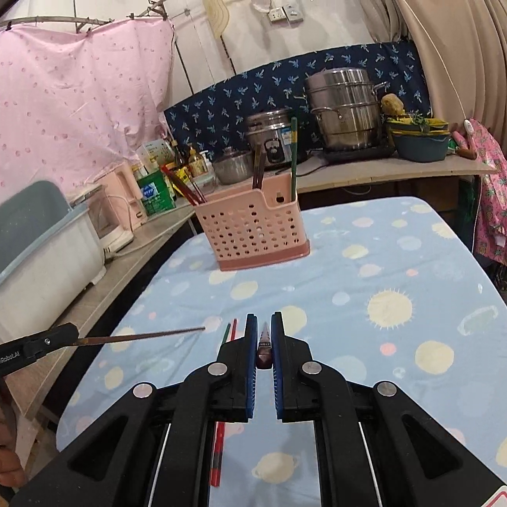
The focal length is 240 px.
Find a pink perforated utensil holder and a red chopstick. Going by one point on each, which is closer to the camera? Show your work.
Pink perforated utensil holder: pixel (251, 227), depth ~ 41.9 cm
Red chopstick: pixel (219, 453), depth ~ 18.3 cm
Compare the depths: 18.3 < 41.9
Answer: red chopstick
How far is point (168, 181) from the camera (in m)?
1.046
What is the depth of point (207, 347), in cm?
32.1
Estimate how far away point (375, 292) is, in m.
0.308
